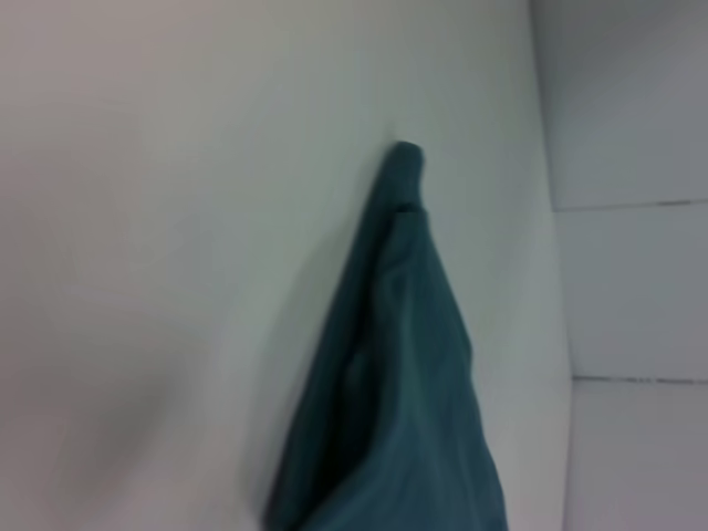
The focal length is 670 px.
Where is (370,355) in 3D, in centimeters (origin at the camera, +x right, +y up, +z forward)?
(1.0, -3.7, 29.0)

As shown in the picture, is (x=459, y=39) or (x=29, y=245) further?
(x=459, y=39)

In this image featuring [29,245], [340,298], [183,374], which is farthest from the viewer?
[340,298]

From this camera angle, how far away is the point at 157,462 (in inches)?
7.00

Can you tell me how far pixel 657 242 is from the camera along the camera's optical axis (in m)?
1.02

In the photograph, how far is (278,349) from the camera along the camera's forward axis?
237mm

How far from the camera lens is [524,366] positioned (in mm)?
739

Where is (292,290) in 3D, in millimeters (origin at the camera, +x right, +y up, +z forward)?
(-20, -8, 248)

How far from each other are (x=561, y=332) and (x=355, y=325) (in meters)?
0.86

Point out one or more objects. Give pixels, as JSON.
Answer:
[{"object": "shirt", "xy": [409, 387]}]

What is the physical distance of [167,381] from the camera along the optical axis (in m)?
0.18

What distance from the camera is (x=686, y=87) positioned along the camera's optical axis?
871 mm

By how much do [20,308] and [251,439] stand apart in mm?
99

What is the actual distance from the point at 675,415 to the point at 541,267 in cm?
42.9

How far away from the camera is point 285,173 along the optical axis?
0.25 metres

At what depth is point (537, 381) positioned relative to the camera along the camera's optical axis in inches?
32.20

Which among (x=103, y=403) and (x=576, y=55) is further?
(x=576, y=55)

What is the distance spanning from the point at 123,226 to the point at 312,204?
10.7 cm
